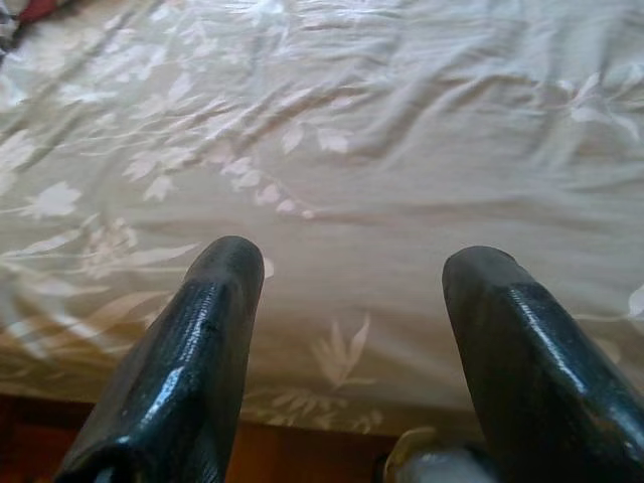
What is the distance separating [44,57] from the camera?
489 mm

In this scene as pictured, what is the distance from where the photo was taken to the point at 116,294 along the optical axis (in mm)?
351

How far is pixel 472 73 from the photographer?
421mm

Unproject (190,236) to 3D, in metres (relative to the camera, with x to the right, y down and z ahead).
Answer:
(-0.119, -0.004, 0.364)

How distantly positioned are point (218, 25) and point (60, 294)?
1.188ft

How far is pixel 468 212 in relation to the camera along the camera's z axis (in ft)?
1.14

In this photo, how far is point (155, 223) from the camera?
1.225ft

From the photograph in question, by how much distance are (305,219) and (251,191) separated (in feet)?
0.20

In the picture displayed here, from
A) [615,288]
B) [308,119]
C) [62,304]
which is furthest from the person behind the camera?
[308,119]

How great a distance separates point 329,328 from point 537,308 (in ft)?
0.87

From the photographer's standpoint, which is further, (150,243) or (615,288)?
(150,243)

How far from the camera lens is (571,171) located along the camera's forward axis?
0.36 m

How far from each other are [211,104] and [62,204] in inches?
7.10

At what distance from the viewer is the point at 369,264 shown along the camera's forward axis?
1.105 feet

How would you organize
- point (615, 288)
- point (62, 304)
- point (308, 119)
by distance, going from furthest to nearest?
point (308, 119), point (62, 304), point (615, 288)

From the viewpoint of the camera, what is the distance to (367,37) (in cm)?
46.6

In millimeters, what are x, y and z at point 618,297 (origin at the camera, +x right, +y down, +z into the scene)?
(225, 42, 303)

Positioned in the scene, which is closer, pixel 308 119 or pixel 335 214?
pixel 335 214

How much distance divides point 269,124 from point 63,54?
0.29 metres

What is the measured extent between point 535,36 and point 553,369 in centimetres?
49.8

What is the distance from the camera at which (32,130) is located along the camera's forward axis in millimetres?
437

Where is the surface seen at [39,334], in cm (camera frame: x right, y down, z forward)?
(-25.0, 8.2, 35.6)

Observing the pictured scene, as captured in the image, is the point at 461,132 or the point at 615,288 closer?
the point at 615,288
